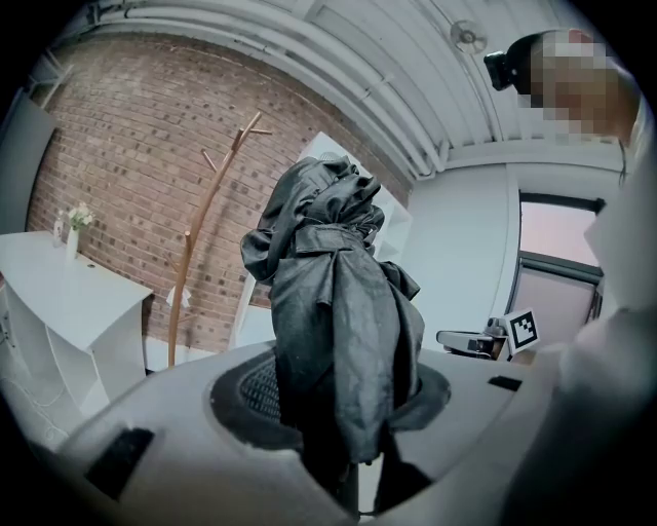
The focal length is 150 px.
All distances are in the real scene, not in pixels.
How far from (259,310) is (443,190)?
2032mm

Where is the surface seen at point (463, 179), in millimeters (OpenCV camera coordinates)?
(1378, -864, 1178)

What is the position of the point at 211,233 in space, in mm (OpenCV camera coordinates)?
(-695, -176, 785)

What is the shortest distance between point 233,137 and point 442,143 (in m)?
1.921

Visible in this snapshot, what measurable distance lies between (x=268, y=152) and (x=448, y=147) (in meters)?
1.750

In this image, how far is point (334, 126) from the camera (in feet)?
3.368

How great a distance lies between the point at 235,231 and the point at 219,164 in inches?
16.73

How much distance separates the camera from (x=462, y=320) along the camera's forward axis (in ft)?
3.047

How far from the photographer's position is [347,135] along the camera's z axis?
1101mm

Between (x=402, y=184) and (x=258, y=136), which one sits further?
(x=402, y=184)

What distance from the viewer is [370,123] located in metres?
1.035

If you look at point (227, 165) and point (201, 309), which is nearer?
point (227, 165)

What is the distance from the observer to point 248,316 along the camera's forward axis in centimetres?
87.5

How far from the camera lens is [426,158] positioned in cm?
123.9

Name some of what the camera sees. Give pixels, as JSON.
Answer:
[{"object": "crumpled umbrella fabric", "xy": [335, 297]}]

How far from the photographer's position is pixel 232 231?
845 mm

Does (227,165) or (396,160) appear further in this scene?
(396,160)

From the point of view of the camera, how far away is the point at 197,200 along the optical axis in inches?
27.69
